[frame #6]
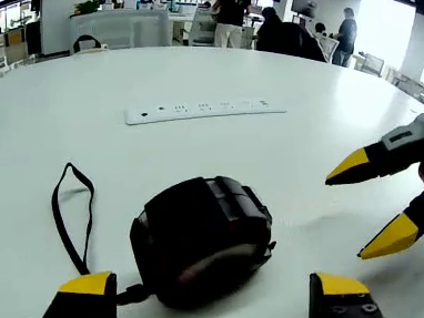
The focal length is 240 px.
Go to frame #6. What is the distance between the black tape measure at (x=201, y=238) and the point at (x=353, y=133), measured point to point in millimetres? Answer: 433 mm
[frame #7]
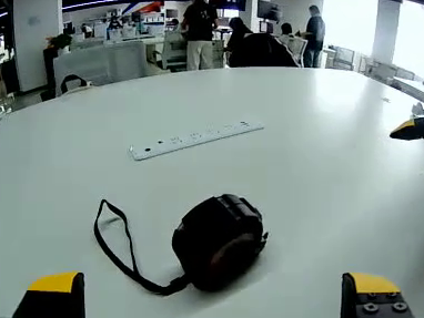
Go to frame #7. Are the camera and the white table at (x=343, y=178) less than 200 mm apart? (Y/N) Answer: N
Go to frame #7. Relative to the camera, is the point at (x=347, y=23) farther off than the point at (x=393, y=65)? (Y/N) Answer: Y
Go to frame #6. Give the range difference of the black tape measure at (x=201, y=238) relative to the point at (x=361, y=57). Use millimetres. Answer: -4126 mm
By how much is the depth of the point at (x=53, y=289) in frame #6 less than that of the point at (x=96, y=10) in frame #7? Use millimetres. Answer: 4783 mm
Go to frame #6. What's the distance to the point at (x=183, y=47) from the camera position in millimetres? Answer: 854 mm
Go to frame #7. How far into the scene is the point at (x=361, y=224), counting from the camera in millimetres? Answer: 283 mm
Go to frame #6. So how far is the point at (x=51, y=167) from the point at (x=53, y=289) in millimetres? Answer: 155 mm
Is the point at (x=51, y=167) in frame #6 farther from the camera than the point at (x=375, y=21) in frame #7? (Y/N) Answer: N
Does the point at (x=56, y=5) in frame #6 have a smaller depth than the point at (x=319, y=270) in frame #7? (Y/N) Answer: N
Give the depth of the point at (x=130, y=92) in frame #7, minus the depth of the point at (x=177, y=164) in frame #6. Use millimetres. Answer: 483 mm
